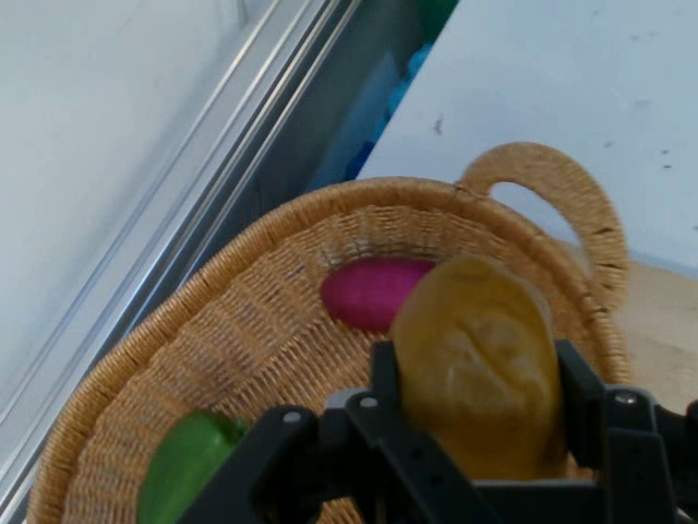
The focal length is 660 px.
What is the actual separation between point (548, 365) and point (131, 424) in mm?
329

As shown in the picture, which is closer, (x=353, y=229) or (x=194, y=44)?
(x=353, y=229)

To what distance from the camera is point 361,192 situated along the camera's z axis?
0.416 metres

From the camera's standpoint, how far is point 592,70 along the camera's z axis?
481mm

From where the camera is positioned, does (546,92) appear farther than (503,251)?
Yes

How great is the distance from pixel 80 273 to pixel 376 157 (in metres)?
0.239

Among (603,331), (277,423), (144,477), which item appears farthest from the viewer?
(144,477)

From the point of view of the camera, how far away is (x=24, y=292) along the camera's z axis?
0.458 meters

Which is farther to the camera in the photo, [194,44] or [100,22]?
[194,44]

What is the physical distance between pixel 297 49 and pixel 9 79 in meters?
0.237

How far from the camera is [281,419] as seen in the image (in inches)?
5.14

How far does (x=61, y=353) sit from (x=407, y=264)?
26.0 centimetres

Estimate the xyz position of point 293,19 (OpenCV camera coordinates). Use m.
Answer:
(-0.047, -0.206, 0.564)

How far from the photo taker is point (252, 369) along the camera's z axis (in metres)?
0.445

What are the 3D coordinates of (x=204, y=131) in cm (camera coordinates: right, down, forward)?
(-11.8, -10.6, 53.8)

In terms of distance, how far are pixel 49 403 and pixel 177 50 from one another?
0.274 meters

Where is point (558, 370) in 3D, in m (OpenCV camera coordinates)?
(0.051, 0.027, 0.162)

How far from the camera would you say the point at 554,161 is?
1.248 ft

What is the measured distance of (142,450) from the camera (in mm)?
423

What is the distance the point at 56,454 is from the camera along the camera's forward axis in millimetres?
396

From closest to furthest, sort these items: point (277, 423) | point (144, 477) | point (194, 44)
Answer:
point (277, 423)
point (144, 477)
point (194, 44)

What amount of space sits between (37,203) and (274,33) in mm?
244

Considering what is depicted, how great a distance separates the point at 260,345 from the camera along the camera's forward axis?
445 mm
